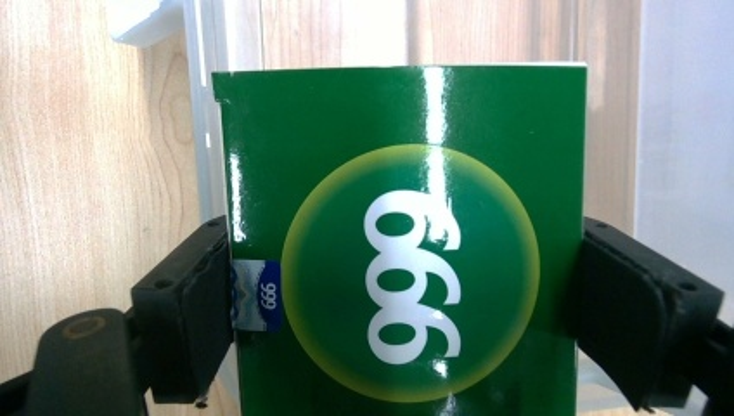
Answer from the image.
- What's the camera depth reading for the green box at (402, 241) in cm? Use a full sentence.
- In this image, the depth of the green box at (402, 241) is roughly 7.1 centimeters.
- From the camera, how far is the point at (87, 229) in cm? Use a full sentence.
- The point at (87, 229) has a depth from the camera of 18.7 centimeters.
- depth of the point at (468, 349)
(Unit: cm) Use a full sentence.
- Looking through the camera, the point at (468, 349) is about 7.5 centimeters away.
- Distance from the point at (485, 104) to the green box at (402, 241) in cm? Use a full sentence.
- The Euclidean distance from the green box at (402, 241) to the point at (485, 104) measures 3.0 centimeters.
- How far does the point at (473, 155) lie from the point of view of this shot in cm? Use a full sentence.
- The range from the camera to the point at (473, 155) is 7.0 centimeters.
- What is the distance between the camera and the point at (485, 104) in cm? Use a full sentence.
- The distance from the camera to the point at (485, 104) comes out to 6.9 centimeters.
